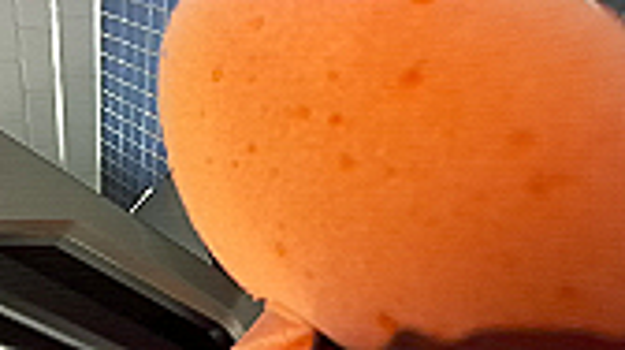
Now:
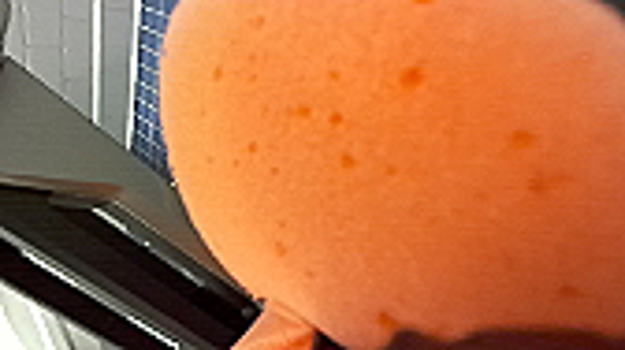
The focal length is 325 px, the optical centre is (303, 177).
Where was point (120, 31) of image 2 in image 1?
[82, 38]
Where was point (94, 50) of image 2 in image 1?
[54, 58]
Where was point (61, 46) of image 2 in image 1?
[17, 56]
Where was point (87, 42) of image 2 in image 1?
[46, 51]
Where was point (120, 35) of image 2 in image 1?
[82, 42]
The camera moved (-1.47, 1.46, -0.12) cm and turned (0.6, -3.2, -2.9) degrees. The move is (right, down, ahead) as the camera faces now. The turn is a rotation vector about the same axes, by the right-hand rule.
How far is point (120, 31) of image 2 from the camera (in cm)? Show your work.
Same point in image 1: (82, 38)
Lens distortion: small
With the camera's turn undone = (82, 38) rotated by (-0.6, 3.2, 2.9) degrees = (115, 37)
Shift in y = 37 − 31 = 6 px, too small to triangulate
Depth by eye ≈ 88.2 cm
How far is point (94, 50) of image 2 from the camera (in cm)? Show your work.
Same point in image 1: (54, 58)
Lens distortion: small
With the camera's turn undone = (54, 58) rotated by (-0.6, 3.2, 2.9) degrees = (88, 55)
Shift in x = 88 − 94 = -6 px, too small to triangulate
Depth by eye ≈ 86.0 cm
